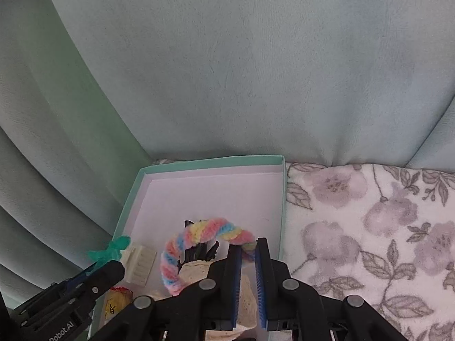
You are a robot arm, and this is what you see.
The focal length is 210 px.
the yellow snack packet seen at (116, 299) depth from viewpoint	20.0 centimeters
